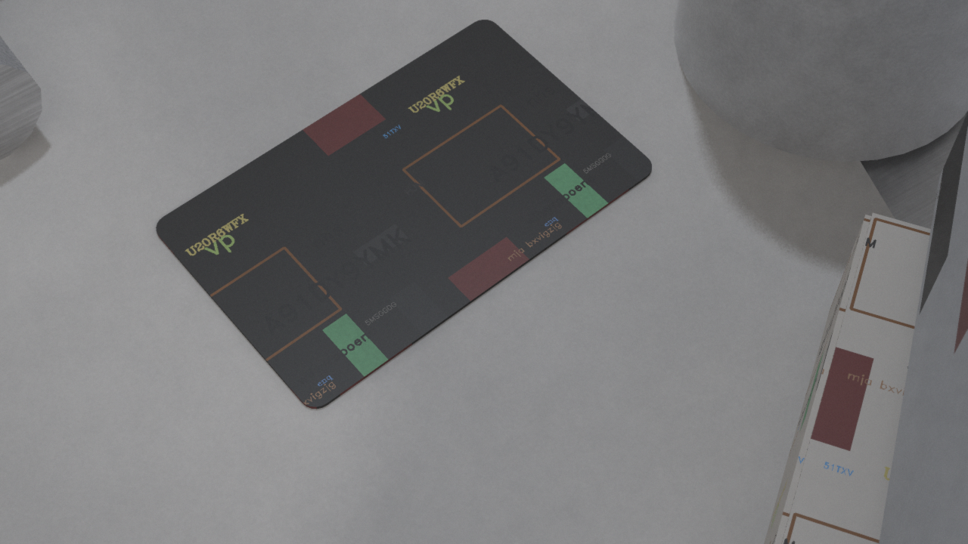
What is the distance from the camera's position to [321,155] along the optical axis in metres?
0.29

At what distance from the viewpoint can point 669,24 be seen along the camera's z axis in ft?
1.02

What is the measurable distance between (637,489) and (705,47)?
92mm

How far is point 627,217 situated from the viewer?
11.12 inches

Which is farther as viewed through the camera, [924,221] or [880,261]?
[924,221]

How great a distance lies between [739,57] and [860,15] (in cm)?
3.0

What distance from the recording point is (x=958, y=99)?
0.932 feet

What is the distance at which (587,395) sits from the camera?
0.26 m

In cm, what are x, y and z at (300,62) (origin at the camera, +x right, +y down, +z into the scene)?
(-3.9, -4.5, 30.5)

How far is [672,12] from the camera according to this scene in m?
0.31

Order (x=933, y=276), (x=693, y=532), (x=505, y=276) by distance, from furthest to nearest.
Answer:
1. (x=505, y=276)
2. (x=693, y=532)
3. (x=933, y=276)

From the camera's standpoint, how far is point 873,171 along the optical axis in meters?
0.29

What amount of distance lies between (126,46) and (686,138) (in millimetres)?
121

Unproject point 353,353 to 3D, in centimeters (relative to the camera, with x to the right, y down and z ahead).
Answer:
(-2.4, 1.5, 26.5)

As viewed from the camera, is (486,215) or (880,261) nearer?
(880,261)

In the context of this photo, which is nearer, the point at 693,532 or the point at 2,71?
the point at 693,532

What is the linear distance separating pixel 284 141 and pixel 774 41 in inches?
3.90

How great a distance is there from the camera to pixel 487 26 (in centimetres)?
30.9

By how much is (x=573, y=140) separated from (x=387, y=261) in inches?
1.85

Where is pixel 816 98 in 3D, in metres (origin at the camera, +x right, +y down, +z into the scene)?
(0.064, -0.033, 0.275)

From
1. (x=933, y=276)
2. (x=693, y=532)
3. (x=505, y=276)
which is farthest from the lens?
(x=505, y=276)

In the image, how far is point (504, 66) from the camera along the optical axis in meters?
0.30

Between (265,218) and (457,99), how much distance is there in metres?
0.05
